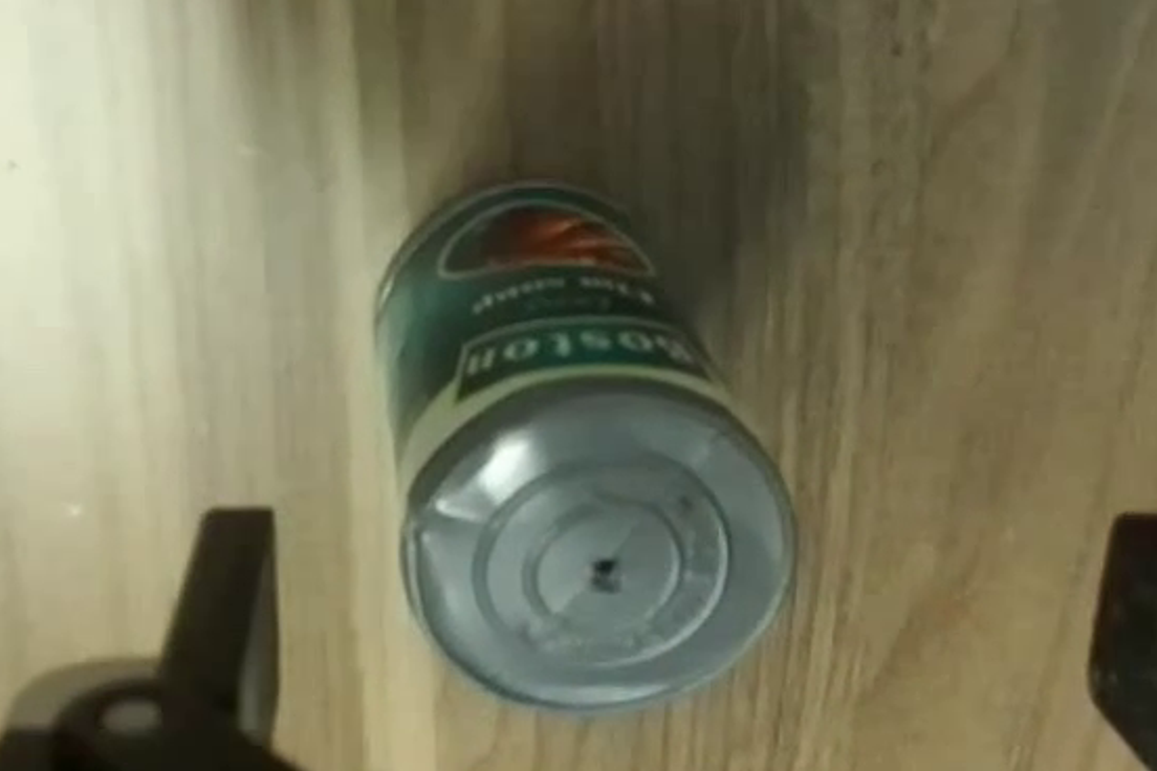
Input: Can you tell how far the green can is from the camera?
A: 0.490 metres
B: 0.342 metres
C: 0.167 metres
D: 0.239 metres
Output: C
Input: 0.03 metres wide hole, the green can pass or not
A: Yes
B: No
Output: B
